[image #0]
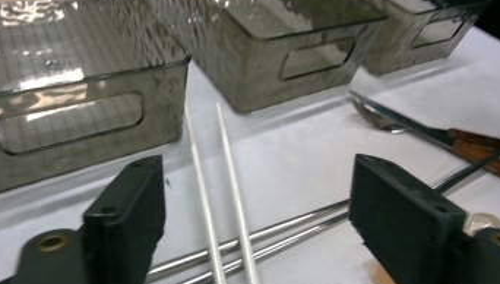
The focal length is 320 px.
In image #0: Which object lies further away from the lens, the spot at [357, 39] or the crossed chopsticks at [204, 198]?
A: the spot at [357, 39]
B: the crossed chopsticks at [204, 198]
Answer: A
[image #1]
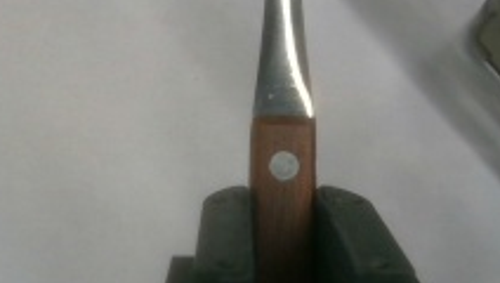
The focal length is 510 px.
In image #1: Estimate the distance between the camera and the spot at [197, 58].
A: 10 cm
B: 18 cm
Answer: B
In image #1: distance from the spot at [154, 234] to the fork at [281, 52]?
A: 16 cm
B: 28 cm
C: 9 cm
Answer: C
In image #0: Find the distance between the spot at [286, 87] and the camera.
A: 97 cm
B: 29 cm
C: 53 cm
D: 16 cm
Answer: B
